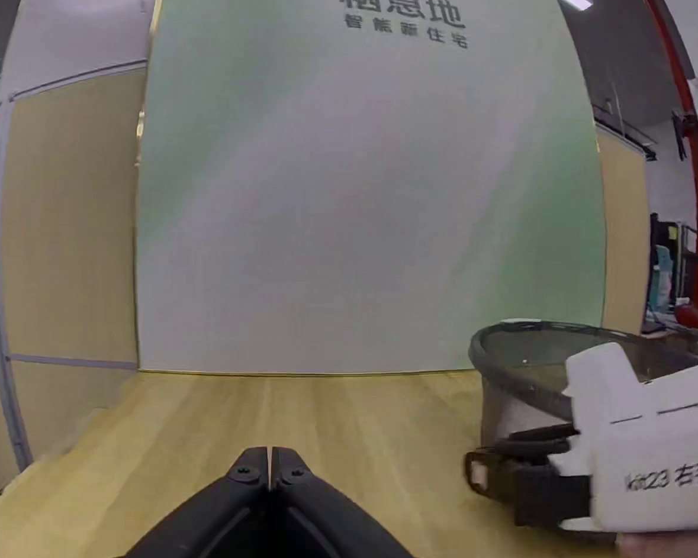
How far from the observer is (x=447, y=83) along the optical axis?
0.66 meters

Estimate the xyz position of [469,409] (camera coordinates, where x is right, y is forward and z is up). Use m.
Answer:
(0.210, 0.525, -0.210)

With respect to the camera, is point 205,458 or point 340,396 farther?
point 340,396

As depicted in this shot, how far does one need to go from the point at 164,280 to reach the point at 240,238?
0.17m

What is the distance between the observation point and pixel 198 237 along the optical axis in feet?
1.88

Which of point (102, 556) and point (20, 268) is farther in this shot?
point (20, 268)

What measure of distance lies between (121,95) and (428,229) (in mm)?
693

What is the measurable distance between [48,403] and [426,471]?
2.659 ft

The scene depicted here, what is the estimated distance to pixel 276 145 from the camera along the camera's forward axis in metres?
0.59

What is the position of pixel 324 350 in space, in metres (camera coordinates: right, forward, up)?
(-0.045, 0.635, -0.137)

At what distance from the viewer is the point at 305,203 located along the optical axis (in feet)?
2.01

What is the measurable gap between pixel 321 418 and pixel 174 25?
0.83m

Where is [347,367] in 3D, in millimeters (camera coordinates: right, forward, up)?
(1, 646, -171)

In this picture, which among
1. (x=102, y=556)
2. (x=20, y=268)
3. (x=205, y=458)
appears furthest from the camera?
(x=20, y=268)

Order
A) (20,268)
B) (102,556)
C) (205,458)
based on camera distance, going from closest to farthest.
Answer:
(102,556), (205,458), (20,268)

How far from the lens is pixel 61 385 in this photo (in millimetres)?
533

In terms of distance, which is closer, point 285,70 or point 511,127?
point 285,70

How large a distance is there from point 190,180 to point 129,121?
0.648ft

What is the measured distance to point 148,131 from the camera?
54.1cm

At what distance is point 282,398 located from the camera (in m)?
0.53

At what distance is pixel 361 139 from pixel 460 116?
0.24 m

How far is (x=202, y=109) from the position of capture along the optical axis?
56.1 centimetres

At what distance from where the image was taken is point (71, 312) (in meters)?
0.53
